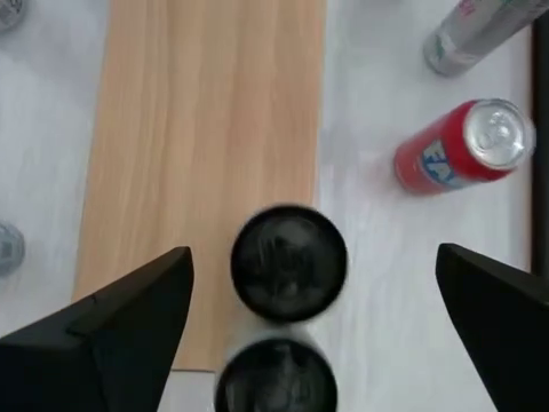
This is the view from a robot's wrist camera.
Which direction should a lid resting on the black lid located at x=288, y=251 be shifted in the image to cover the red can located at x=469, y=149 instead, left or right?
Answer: Right.
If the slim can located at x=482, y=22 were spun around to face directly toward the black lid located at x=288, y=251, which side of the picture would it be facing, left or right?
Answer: Left.
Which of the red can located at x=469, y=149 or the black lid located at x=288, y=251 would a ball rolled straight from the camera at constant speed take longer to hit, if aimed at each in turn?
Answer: The red can.
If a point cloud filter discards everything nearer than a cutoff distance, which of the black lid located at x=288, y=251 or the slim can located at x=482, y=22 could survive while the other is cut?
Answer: The slim can.
